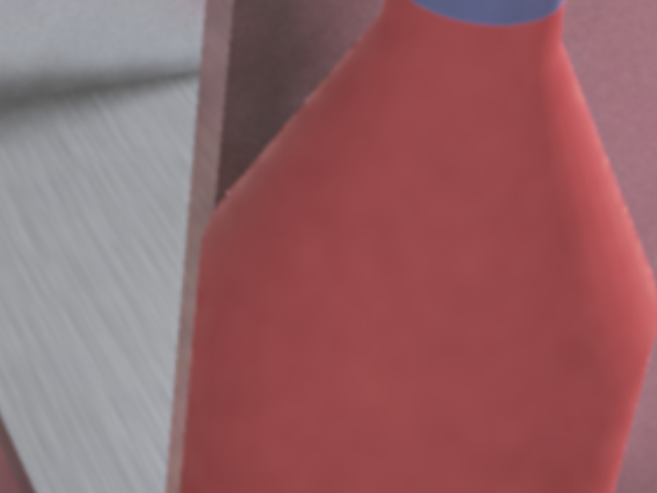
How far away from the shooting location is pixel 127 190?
2.452 feet

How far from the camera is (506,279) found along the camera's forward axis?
0.321m

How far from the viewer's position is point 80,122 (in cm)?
78.3

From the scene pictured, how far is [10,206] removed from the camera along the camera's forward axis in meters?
0.729
